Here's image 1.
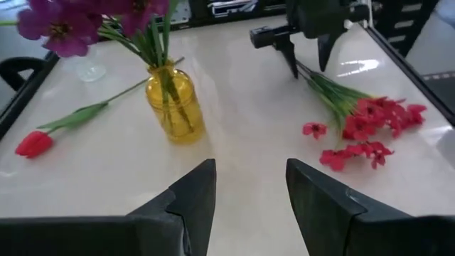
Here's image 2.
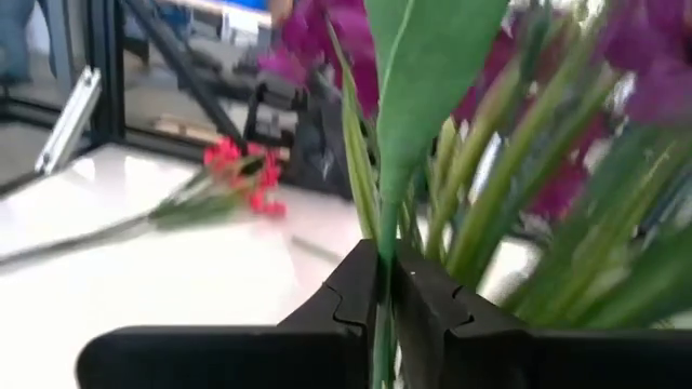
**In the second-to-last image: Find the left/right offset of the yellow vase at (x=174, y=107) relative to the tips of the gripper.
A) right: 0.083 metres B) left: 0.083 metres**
B

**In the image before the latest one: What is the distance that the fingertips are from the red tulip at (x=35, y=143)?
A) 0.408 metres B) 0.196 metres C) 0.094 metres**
A

